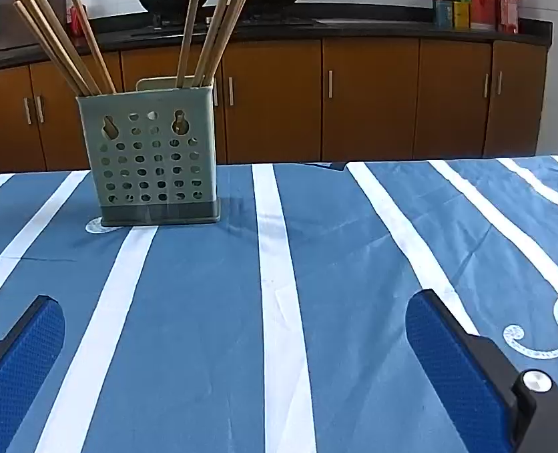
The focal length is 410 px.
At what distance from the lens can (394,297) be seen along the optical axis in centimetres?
32.3

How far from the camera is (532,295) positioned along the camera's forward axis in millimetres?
312

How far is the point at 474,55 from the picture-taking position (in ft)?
5.093

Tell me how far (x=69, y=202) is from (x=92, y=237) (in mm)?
105

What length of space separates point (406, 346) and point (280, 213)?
22.1 centimetres

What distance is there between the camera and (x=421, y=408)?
0.229m

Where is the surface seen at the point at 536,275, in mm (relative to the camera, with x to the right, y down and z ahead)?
(246, 53, 336)

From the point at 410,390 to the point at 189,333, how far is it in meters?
0.159

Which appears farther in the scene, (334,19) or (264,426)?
(334,19)

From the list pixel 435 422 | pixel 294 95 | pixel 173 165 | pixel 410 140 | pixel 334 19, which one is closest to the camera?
pixel 435 422

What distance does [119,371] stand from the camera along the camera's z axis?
0.828 feet

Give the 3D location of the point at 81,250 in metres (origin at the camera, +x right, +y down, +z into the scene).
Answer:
(-0.195, 0.028, 0.376)

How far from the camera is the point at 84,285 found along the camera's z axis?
0.329m

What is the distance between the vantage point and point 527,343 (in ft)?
0.874

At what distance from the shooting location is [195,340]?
0.284 meters

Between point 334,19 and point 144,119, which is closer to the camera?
point 144,119

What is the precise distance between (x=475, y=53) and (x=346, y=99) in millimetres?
650

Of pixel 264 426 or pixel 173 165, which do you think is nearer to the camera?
pixel 264 426

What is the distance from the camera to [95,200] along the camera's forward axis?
1.560 ft

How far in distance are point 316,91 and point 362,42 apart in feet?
0.896

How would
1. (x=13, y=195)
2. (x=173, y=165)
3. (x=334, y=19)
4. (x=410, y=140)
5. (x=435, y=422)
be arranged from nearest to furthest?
(x=435, y=422), (x=173, y=165), (x=13, y=195), (x=410, y=140), (x=334, y=19)

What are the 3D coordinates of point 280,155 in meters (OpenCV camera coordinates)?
(0.008, -0.288, 1.653)

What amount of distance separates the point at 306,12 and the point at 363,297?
1.942m
